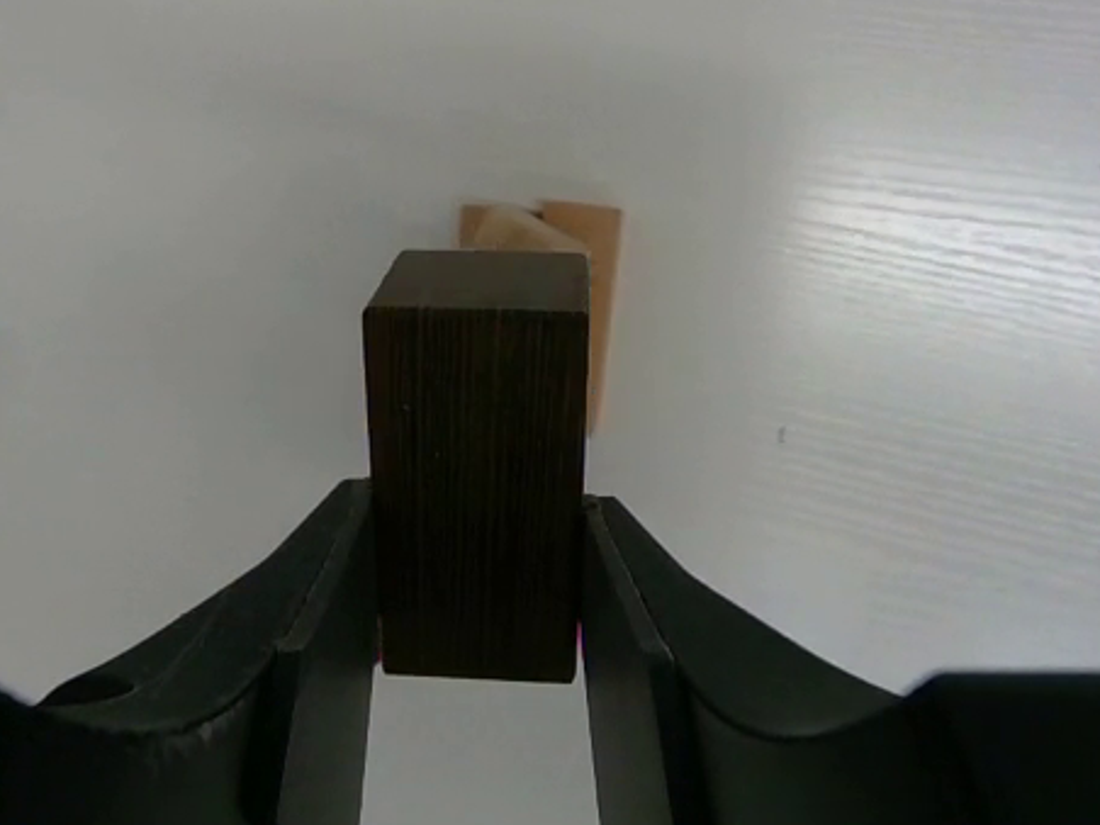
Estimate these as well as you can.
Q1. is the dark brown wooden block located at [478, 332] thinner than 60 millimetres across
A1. yes

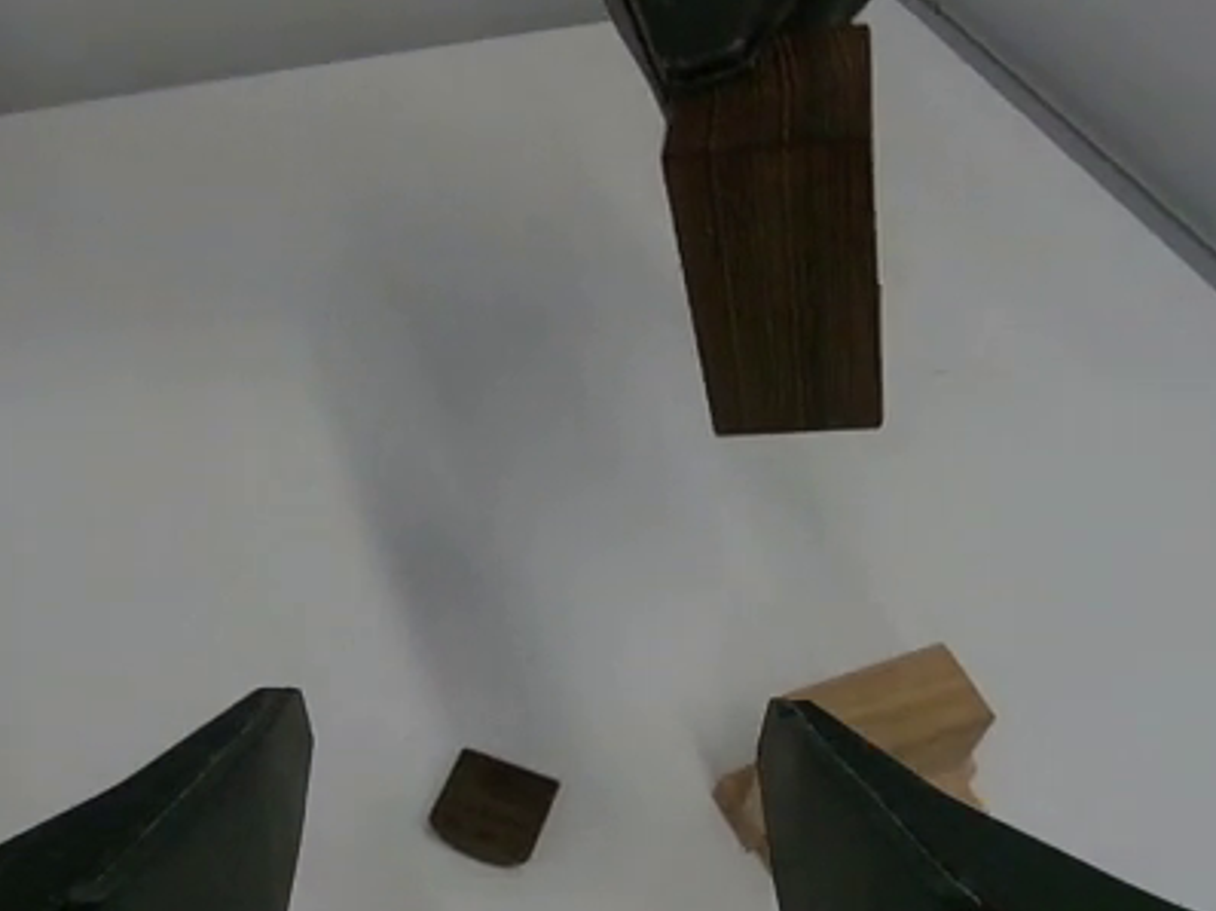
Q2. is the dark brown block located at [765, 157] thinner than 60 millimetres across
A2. yes

